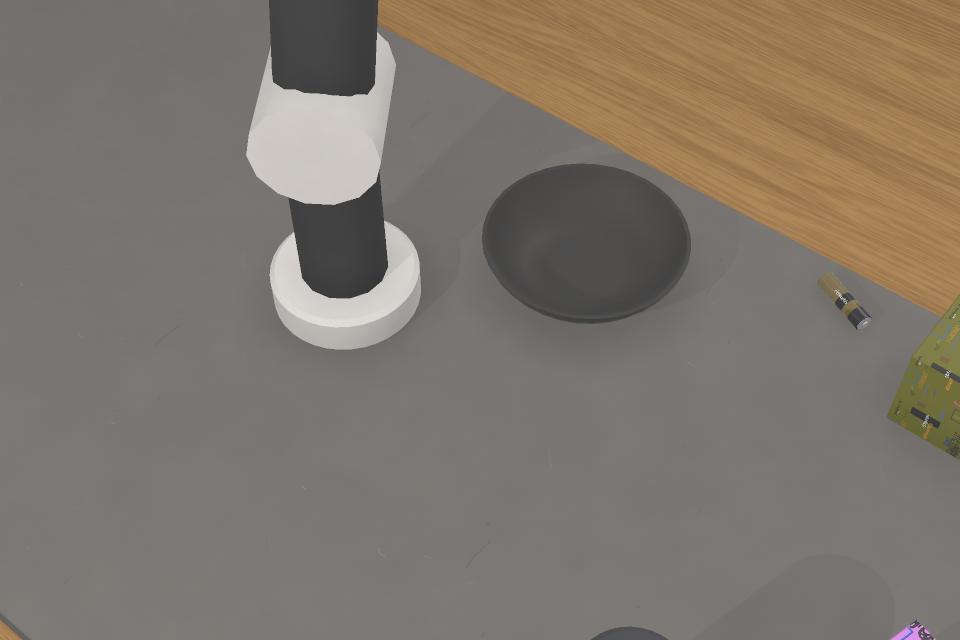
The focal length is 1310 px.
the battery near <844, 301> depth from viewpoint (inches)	39.1
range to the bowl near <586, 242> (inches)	41.1
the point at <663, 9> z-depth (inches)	93.2
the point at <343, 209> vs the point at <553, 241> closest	point at <343, 209>
